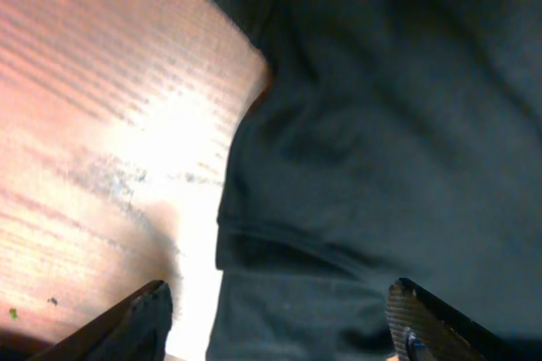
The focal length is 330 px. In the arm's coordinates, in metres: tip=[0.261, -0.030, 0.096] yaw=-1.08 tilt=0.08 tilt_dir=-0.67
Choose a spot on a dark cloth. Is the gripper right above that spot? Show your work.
Dark cloth: at (413, 170)
Where the gripper would land: (266, 161)
Gap right in the picture: about 0.092 m
Gap up in the picture: about -0.007 m
Picture right, in the arm's axes = (cos(yaw), sin(yaw)) = (cos(-1.08), sin(-1.08)) = (0.471, -0.882)
Picture up, in the arm's axes = (-sin(yaw), cos(yaw)) = (0.882, 0.471)
Move = gap right * picture right + gap up * picture up = 0.092 * (0.471, -0.882) + (-0.007) * (0.882, 0.471) = (0.037, -0.084) m
Target = tip + move = (0.261, -0.030) + (0.037, -0.084) = (0.298, -0.114) m
Length of the move = sqrt(0.037^2 + (-0.084)^2) = 0.092 m
Lined up (within 0.02 m)? 0.092 >= 0.02, so no
